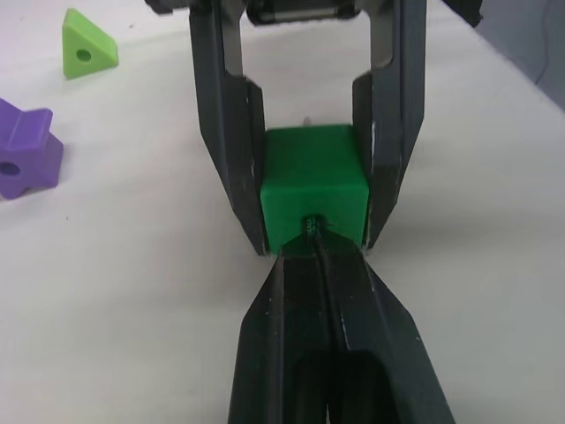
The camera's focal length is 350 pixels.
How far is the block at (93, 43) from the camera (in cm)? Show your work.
Physical span ≈ 3.1 cm
Edge pixels: (63, 43), (115, 43)
Span in the image = 115 − 63 = 52 px
Depth = focal length × physical span / span in the image = 350 × 3.1 / 52 = 20.9 cm
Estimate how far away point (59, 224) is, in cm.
13.5
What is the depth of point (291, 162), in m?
0.10
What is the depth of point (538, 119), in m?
0.14
